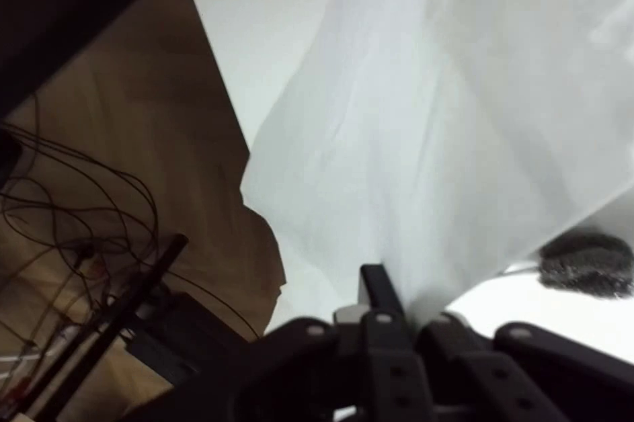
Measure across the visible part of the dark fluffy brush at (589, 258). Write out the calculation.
Physical size ≈ 6.9 cm
Opposite edges: (584, 293), (594, 232)
Size in the image = √((594 - 584)² + (293 - 232)²) = 62 px
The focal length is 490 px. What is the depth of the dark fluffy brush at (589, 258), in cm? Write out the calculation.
Distance from the camera = focal length · physical size / size in the image = 490 · 6.9 / 62 = 54.5 cm
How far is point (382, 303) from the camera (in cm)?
13.9
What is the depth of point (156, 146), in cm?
157.2
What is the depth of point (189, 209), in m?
1.705
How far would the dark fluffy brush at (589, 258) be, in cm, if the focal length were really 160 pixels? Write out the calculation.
Distance from the camera = focal length · physical size / size in the image = 160 · 6.9 / 62 = 17.8 cm
